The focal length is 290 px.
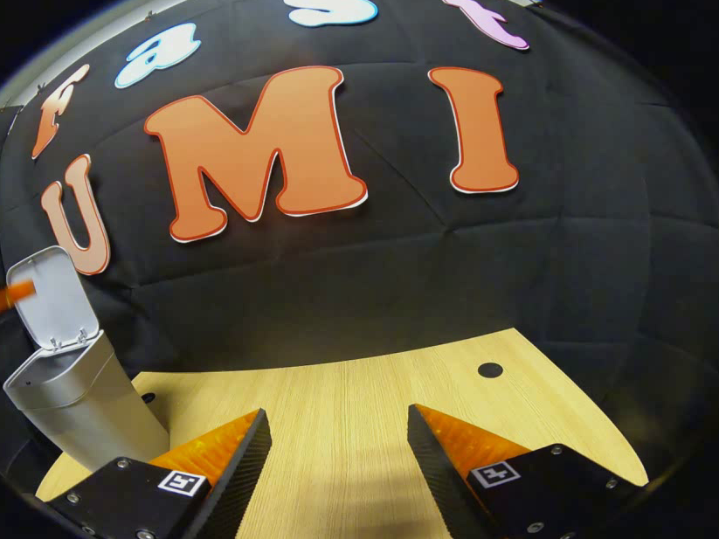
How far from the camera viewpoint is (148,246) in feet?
1.514

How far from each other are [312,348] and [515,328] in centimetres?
51.9

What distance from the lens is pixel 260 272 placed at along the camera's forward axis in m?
0.515

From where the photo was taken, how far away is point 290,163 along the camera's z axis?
436mm

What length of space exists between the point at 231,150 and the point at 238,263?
240 mm

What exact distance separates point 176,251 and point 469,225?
57.9 centimetres

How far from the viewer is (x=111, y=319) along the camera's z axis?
0.518m

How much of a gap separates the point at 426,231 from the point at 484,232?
12.6 centimetres

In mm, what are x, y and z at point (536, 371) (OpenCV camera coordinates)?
(382, 230, 473)

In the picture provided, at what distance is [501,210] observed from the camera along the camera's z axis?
0.508m

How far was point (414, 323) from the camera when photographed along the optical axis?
23.65 inches

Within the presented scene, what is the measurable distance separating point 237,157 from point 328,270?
29.0 cm

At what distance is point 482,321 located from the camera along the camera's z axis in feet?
2.035

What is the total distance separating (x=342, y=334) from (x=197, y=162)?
1.602 ft

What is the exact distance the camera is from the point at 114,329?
0.531 m

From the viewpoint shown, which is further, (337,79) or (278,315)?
(278,315)

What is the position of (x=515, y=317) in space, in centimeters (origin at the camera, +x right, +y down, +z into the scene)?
(39.7, 12.7, 62.4)

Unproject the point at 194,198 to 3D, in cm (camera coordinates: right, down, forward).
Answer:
(-29.4, -15.3, 43.6)

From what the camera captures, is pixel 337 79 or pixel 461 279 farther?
pixel 461 279

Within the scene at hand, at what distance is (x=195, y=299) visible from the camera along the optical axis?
523 millimetres

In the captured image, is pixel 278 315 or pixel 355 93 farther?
pixel 278 315
